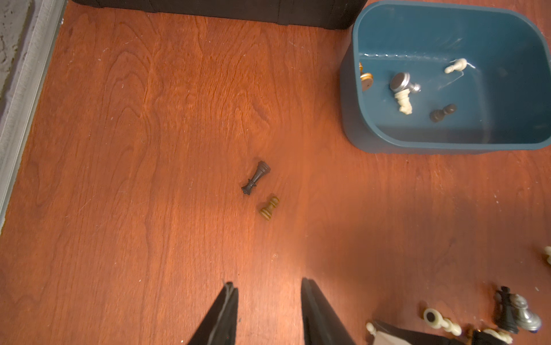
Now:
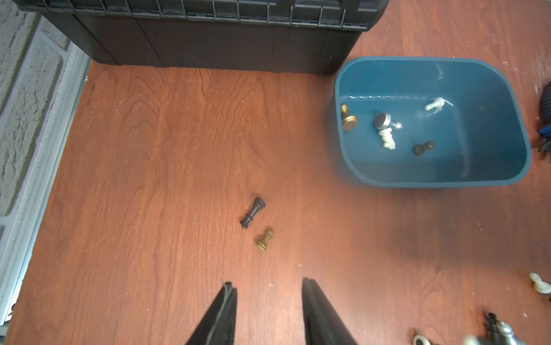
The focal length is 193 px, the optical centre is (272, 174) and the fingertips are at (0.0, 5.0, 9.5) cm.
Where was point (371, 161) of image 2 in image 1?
[387, 125]
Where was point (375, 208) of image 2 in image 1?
[388, 176]
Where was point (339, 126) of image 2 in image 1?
[357, 82]
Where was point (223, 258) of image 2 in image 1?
[223, 227]
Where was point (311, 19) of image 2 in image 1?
out of view
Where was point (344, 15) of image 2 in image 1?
out of view
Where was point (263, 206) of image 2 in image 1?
[268, 171]
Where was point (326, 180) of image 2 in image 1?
[336, 145]
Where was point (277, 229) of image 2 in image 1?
[283, 197]
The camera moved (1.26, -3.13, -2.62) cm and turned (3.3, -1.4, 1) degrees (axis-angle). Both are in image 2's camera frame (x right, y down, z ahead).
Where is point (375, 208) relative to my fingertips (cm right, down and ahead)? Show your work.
In image 1: (388, 176)
Lens distortion: small, but non-square pixels can throw off triangulation
Depth by eye ≈ 28.9 cm
Right of the camera ≈ 15.5 cm
Down from the camera ≈ 4.7 cm
Offset = (right, down, depth) - fingertips = (15.5, 4.7, 28.9) - (0.0, 5.0, 9.5) = (15.5, -0.3, 19.4) cm
Between the fingers? no
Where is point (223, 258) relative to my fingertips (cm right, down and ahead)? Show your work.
In image 1: (223, 227)
Lens distortion: small, but non-square pixels can throw off triangulation
Depth by eye ≈ 26.0 cm
Right of the camera ≈ -6.5 cm
Down from the camera ≈ 10.6 cm
Offset = (right, down, depth) - fingertips = (-6.5, 10.6, 26.0) - (0.0, 5.0, 9.5) = (-6.5, 5.6, 16.5) cm
Between the fingers? no
